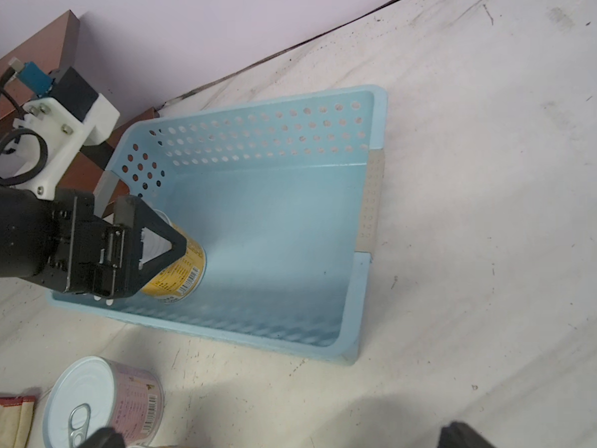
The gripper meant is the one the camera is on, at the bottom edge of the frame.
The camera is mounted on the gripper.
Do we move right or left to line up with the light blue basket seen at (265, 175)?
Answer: left
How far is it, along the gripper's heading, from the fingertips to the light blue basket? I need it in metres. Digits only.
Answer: 0.331
